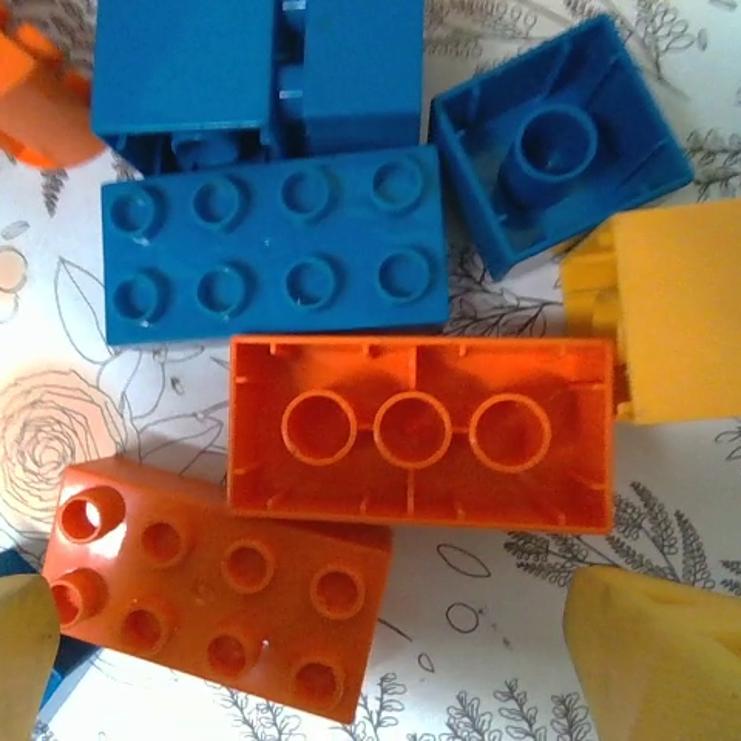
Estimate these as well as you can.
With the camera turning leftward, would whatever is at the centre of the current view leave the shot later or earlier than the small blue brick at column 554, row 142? later
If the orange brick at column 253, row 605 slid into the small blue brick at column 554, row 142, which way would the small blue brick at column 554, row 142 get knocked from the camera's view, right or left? right
